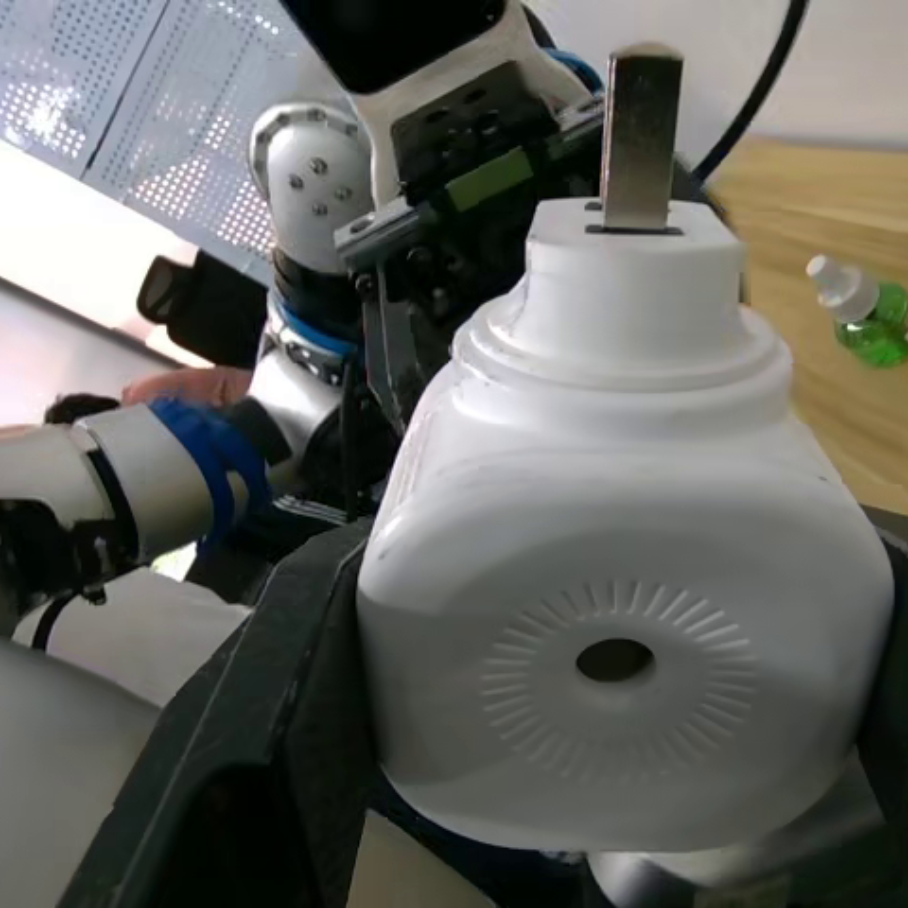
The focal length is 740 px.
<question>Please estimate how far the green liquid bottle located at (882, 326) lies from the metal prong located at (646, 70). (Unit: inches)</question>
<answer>Around 14.9 inches.</answer>
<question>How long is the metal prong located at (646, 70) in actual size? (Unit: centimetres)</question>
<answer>Probably 1.7 centimetres.</answer>
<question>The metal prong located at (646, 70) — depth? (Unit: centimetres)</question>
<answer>About 6.9 centimetres.</answer>
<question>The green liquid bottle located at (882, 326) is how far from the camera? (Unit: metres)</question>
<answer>Somewhere near 0.400 metres.</answer>
